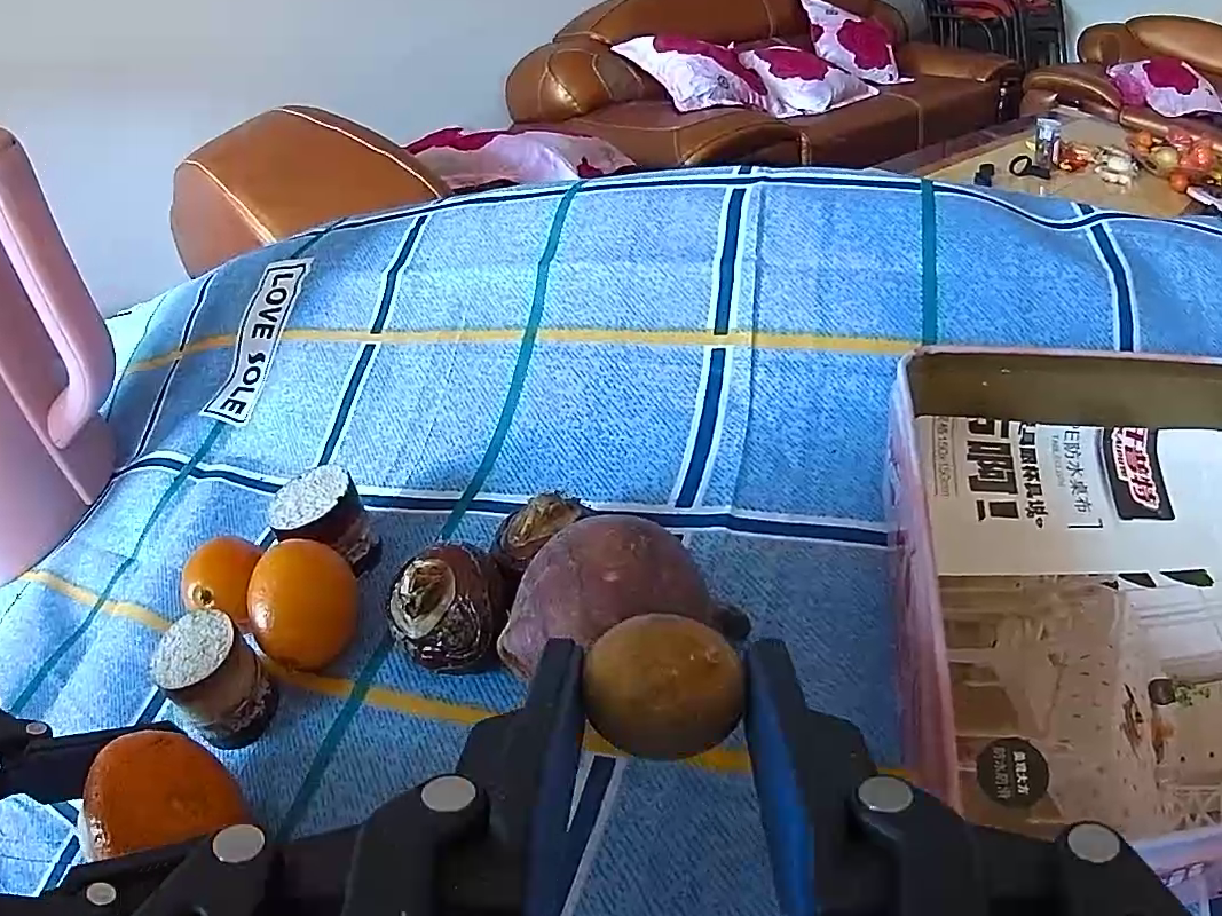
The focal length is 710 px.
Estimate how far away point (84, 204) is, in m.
1.438
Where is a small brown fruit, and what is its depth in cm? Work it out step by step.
Position in the image: (664, 682)
Opposite edges: (583, 686), (743, 686)
Size in the image = 743 - 583 = 160 px
Actual size ~ 2.6 cm
Depth = focal length * actual size / size in the image = 710 * 2.6 / 160 = 11.5 cm
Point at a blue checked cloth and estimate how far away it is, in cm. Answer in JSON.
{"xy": [684, 347], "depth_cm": 26.5}
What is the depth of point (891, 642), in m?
0.177
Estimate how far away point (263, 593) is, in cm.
18.2
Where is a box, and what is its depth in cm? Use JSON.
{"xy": [1219, 394], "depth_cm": 18.3}
